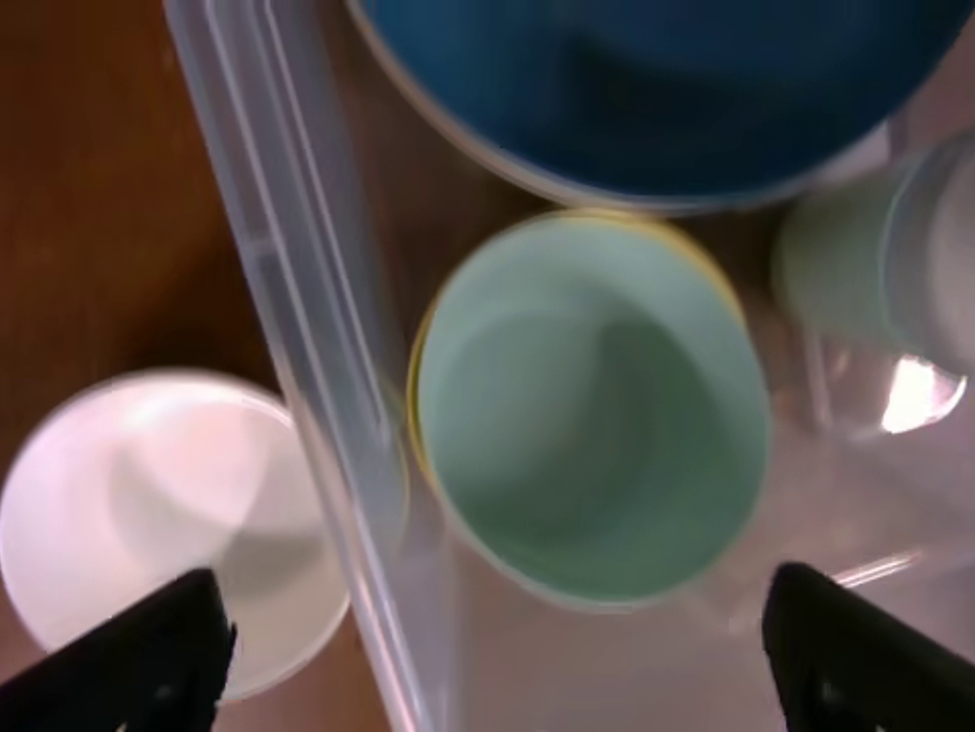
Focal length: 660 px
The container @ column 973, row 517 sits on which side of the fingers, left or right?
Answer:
right
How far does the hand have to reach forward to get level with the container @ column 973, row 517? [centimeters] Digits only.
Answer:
18.3
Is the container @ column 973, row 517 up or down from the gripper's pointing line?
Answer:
down
